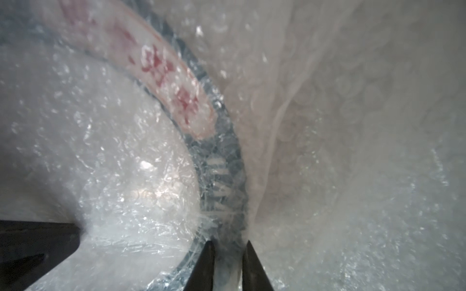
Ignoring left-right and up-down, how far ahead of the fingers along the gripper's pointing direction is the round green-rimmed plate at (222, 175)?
19 mm
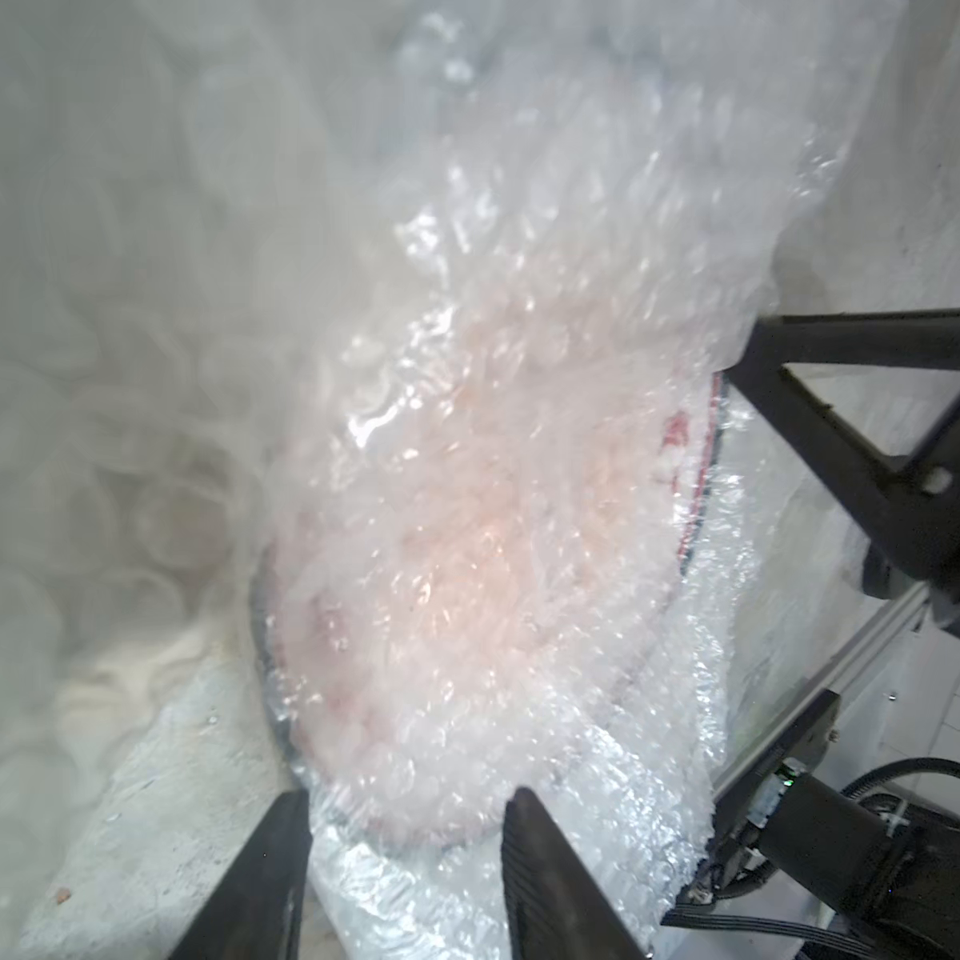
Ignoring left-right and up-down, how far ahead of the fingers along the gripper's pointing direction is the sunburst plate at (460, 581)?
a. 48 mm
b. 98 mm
a.
